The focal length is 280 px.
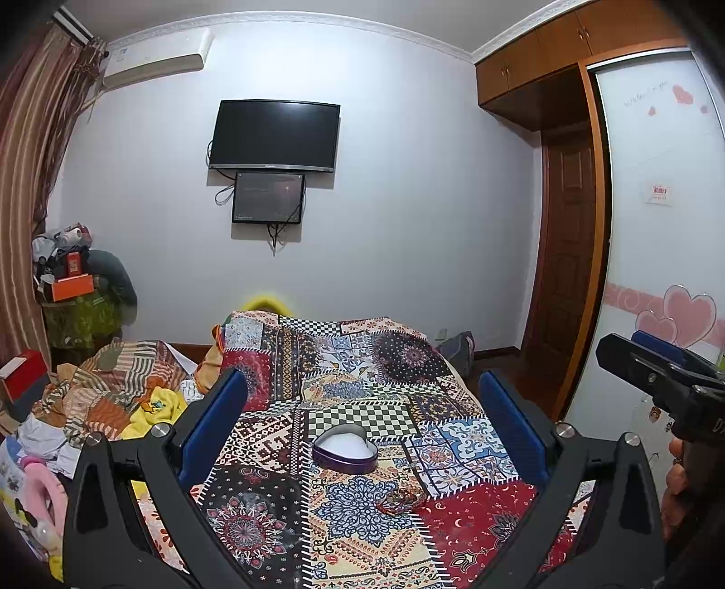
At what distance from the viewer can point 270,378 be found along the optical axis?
0.727 meters

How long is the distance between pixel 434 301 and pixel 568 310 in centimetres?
102.1

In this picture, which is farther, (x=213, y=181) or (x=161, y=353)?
(x=213, y=181)

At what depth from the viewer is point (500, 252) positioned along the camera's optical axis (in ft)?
6.367

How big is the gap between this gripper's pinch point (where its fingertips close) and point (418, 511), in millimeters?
291

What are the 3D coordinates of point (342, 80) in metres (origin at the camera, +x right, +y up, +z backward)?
(-0.134, 1.332, -1.382)

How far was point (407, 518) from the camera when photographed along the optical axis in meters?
0.256

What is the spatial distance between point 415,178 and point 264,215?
0.953m

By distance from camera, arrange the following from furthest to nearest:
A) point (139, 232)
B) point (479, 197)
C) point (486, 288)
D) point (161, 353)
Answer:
point (486, 288) > point (479, 197) > point (139, 232) > point (161, 353)

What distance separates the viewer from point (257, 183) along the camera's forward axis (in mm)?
1356

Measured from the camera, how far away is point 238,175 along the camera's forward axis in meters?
1.317

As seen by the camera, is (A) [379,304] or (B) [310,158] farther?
(A) [379,304]

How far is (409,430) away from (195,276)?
1485mm

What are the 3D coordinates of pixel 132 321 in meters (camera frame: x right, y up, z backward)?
(-1.510, -0.195, -1.350)

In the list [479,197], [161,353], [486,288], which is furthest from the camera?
[486,288]

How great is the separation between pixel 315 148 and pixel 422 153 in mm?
696

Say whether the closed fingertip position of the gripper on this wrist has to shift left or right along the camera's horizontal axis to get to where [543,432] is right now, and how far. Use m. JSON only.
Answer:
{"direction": "right", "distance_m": 0.055}

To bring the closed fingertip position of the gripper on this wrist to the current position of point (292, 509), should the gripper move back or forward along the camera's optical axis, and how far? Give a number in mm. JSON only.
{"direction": "forward", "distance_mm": 143}

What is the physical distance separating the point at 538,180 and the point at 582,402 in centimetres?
178.3

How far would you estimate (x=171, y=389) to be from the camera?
77.4 centimetres

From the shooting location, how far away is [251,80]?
1.237 m

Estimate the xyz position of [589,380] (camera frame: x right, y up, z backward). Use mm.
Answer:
(1064, -419, -940)

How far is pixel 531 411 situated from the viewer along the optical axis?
74 millimetres

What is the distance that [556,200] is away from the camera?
1709 mm

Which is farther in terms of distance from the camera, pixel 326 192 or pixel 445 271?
pixel 445 271

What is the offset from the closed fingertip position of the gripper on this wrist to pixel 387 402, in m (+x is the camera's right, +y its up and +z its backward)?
(0.050, -0.199, -0.428)

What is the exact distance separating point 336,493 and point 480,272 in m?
1.904
